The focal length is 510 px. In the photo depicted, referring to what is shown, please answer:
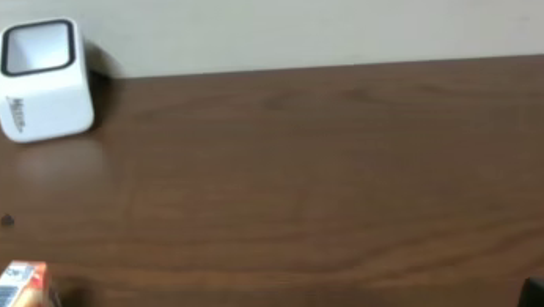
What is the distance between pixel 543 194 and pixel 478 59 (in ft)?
0.82

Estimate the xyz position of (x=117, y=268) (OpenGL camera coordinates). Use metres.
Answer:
(-0.103, -0.076, -0.335)

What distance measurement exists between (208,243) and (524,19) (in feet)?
1.44

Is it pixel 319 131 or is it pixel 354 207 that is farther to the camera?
pixel 319 131

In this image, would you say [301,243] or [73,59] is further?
[73,59]

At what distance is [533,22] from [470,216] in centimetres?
31.7

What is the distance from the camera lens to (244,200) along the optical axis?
0.39 meters

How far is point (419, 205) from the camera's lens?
0.37 metres

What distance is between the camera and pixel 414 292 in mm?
306

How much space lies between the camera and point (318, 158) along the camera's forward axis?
0.43 metres

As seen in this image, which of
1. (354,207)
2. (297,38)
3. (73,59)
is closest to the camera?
(354,207)

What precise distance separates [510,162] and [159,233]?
278 mm

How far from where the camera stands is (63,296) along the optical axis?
317 millimetres

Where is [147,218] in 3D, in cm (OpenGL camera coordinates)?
(-9.3, -4.8, -37.8)

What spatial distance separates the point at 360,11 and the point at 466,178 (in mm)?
241

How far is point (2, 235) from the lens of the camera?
369 millimetres

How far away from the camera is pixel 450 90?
0.52m

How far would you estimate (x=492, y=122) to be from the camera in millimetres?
468

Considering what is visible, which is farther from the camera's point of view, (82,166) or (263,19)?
(263,19)

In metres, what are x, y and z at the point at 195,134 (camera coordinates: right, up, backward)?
(-0.072, 0.018, -0.479)

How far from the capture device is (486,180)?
39.6 cm

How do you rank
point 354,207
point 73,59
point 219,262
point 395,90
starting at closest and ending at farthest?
point 219,262 → point 354,207 → point 73,59 → point 395,90

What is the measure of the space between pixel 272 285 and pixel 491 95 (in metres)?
0.32
